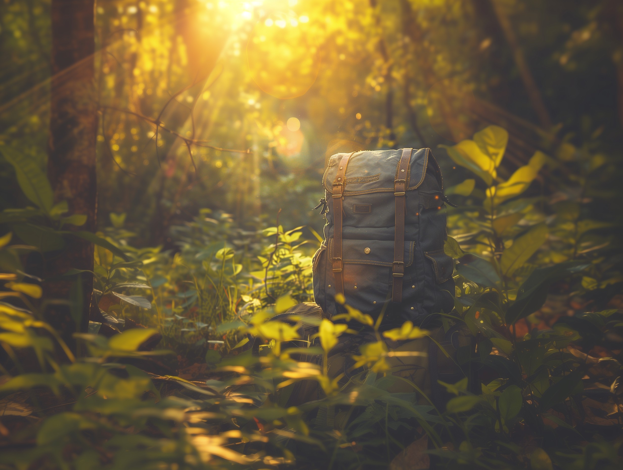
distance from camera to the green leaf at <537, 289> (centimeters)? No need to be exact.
About 89 cm.
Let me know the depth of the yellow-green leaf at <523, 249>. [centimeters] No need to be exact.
About 97 cm.
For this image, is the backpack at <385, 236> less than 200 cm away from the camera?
Yes.
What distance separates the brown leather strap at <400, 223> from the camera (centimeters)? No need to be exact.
About 112 cm.
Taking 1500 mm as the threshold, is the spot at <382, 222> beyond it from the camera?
No.
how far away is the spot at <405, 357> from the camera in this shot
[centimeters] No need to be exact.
About 106 cm.
